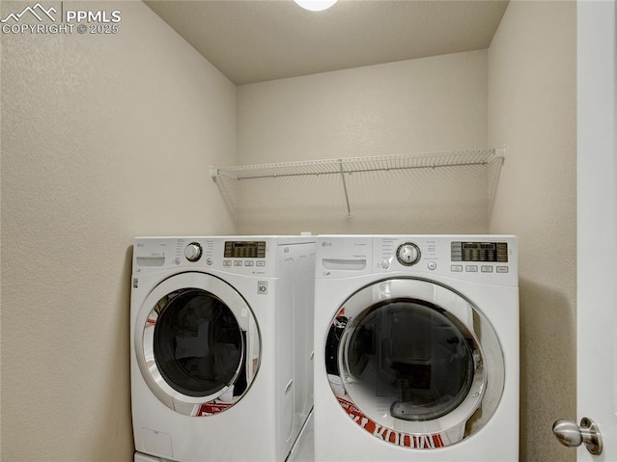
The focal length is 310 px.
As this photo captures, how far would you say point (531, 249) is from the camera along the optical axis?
1242 millimetres

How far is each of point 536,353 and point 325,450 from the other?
0.91 metres

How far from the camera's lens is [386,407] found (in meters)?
1.18

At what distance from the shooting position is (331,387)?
1.19 meters

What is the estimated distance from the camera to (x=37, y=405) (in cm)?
109

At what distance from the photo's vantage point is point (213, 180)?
2163 millimetres

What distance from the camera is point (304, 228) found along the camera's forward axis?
2.29m

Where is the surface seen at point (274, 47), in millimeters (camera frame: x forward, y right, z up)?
(1945, -211, 1148)

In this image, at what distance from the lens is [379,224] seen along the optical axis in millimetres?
2152

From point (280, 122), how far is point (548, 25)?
1649 mm

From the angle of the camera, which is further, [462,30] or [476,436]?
[462,30]

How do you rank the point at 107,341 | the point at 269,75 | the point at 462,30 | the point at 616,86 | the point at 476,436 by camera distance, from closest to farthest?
the point at 616,86
the point at 476,436
the point at 107,341
the point at 462,30
the point at 269,75

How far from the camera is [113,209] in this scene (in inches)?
54.4

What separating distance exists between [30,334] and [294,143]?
5.94 ft

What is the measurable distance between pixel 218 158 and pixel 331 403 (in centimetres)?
172

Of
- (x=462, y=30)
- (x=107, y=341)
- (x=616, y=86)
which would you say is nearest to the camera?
(x=616, y=86)

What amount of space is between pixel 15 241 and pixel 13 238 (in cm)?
1

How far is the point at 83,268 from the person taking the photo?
125 cm

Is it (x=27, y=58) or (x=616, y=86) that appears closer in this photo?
(x=616, y=86)

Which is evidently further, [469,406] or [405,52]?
[405,52]

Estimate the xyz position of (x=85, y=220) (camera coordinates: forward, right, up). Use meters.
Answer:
(1.26, -0.90, 0.04)

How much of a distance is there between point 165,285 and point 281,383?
0.65 m

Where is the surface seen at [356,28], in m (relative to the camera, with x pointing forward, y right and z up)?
(1.77, 0.27, 1.15)
